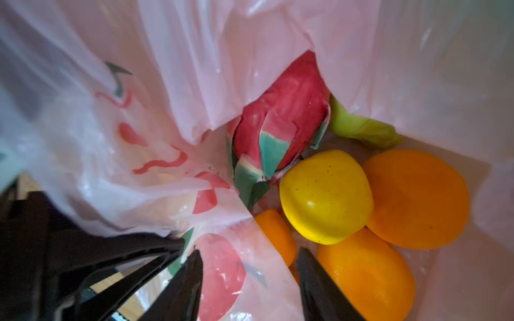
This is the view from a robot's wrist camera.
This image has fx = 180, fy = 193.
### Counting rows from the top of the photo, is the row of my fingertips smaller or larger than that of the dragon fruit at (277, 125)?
Larger.

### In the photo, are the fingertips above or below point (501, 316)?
Above.

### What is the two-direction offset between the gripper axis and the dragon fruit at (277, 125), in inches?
Right: 0.7 in, up: 1.8 in.

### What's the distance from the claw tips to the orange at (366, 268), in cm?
11.1 cm.

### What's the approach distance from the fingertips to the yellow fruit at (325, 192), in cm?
4.7 cm.

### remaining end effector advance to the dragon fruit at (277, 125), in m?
0.072 m.

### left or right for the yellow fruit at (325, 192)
Right.

